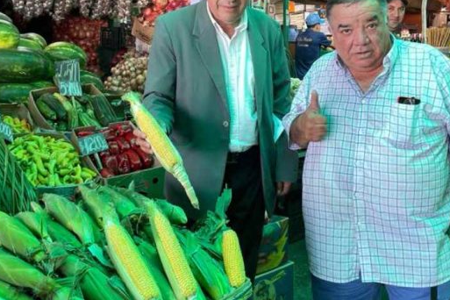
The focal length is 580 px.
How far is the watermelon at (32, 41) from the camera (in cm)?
550.8
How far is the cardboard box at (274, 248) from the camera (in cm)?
336.9
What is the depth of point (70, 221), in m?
1.915
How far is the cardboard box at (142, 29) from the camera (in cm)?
595.7
